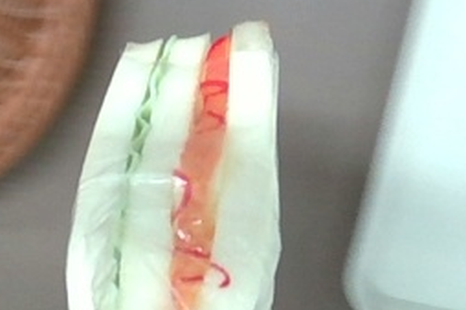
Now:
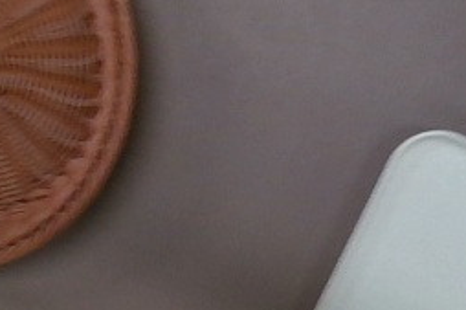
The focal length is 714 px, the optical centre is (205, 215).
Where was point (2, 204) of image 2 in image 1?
out of view
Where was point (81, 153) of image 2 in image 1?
[44, 22]
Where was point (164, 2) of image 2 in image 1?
out of view
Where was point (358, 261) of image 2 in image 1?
[424, 68]
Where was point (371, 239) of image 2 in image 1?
[435, 36]
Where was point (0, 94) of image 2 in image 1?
out of view
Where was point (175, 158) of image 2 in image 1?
out of view
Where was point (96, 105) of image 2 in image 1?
out of view
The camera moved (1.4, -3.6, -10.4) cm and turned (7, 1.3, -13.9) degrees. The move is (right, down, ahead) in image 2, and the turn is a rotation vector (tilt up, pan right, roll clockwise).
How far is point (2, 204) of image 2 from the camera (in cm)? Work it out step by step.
Match in image 1: out of view, so can't triangulate
Depth by eye ≈ 54.1 cm
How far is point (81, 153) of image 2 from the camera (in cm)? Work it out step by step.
Match in image 1: (44, 22)
Lens distortion: small
With the camera's turn undone = (44, 22) rotated by (-7, -1.3, 13.9) degrees = (71, 78)
Parallax in y = 78 - 153 = -75 px
Pixels from centre = 78 - 215 = -137 px
Depth = (focal length · move down - pixels from centre · move ahead) / parallax = (714 · (-3.6) - (-137) · (-10.4)) / (-75) = (-2570.4 - 1424.8) / (-75) = -3995.2 / (-75) = 53.3 cm
